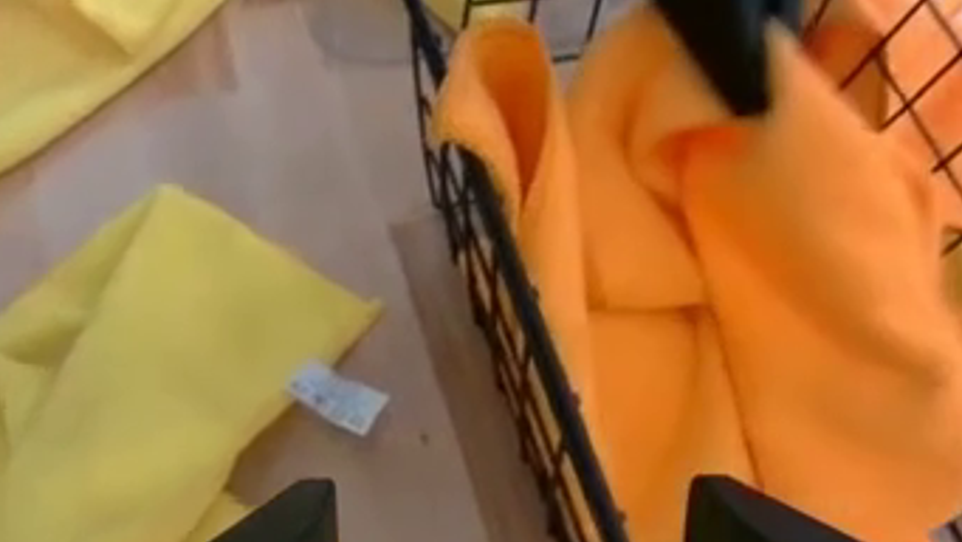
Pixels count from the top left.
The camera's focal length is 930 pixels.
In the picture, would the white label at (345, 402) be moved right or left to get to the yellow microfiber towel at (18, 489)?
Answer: left
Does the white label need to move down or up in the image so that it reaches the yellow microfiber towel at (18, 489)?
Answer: down
